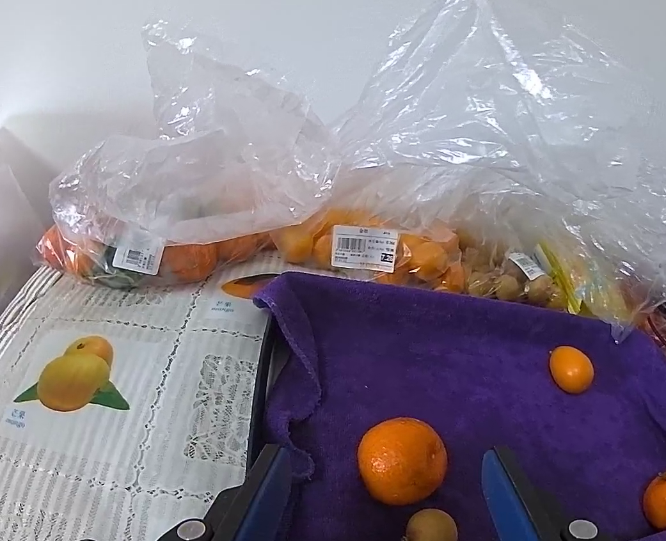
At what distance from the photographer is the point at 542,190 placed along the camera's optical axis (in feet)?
0.559

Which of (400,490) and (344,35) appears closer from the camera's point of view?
(400,490)

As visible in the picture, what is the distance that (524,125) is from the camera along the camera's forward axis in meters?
0.164

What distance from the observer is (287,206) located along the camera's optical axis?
0.222 m

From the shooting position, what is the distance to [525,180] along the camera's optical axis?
0.567 ft

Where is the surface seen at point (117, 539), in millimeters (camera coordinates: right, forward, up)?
(-108, 131, -116)

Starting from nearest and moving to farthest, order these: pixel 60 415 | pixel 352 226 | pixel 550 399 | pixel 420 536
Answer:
pixel 420 536, pixel 60 415, pixel 550 399, pixel 352 226

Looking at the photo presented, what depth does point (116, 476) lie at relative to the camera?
0.160 meters

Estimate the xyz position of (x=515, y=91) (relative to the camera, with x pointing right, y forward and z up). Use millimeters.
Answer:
(83, 163, 92)

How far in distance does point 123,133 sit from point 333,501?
43.2 cm

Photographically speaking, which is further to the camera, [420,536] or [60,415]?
[60,415]

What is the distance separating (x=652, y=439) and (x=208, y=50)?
42.1 cm

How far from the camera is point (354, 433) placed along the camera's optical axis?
20.1 cm

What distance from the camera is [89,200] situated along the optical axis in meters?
0.241

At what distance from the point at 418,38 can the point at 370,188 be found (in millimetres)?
119

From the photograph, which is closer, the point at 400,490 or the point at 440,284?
the point at 400,490

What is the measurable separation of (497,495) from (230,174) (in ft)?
0.709

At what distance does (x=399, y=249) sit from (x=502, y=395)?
148 mm

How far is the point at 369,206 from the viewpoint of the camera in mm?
312

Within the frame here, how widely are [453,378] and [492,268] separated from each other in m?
0.139

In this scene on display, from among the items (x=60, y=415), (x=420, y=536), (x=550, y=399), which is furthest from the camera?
(x=550, y=399)

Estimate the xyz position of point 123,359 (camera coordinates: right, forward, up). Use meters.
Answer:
(-0.140, 0.228, -0.051)

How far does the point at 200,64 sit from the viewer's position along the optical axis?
0.210m
